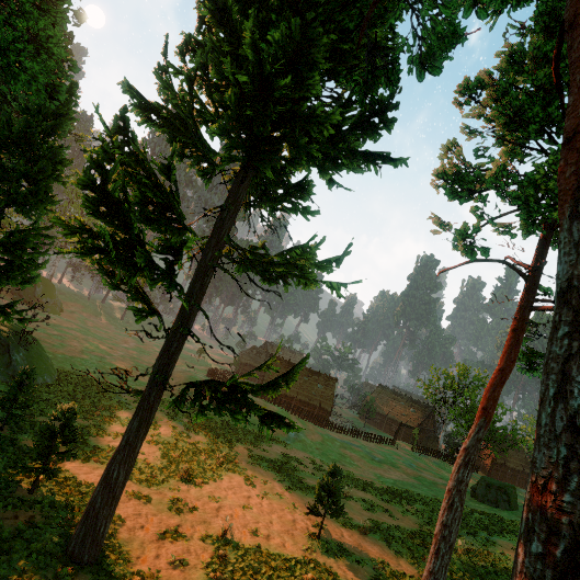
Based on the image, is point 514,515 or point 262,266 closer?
point 262,266

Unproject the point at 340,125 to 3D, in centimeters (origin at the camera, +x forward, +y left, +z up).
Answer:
(1201, -172, 567)

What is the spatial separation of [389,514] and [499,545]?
21.9ft

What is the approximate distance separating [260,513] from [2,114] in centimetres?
2227

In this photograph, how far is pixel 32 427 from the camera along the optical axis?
2070cm

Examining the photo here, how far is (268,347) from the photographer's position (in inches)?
3120

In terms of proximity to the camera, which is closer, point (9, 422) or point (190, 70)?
point (190, 70)

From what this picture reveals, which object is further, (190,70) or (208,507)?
(208,507)

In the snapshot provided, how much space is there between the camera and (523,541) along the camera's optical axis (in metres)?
4.24

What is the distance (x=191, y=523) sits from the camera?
16156 mm

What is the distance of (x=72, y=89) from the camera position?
15.5m

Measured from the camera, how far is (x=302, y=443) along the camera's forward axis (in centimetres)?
3853

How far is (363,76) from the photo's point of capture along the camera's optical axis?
11427 mm

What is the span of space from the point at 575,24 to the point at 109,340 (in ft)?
198

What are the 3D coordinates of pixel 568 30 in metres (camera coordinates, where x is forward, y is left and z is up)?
(6.17, -4.88, 4.57)

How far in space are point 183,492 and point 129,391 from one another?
1008 cm

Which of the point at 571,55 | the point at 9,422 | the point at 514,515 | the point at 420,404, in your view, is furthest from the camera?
the point at 420,404

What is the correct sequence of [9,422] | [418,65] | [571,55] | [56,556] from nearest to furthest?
[571,55], [418,65], [56,556], [9,422]

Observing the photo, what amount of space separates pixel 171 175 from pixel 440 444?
63503 millimetres

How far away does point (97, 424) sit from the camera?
79.2 feet

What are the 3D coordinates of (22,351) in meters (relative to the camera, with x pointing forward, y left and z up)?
(28.05, 21.63, -4.93)

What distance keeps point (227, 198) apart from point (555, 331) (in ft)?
35.6

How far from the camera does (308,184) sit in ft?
55.0
